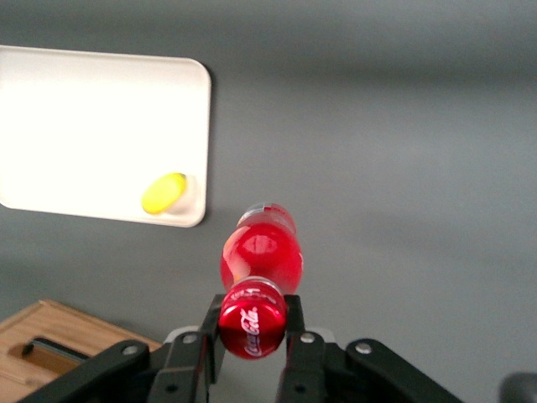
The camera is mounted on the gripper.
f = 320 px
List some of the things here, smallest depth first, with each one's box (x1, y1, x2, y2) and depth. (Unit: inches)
wooden box: [0, 300, 160, 403], 16.6 in
yellow oval object: [141, 173, 187, 215], 19.3 in
white tray: [0, 46, 211, 227], 20.7 in

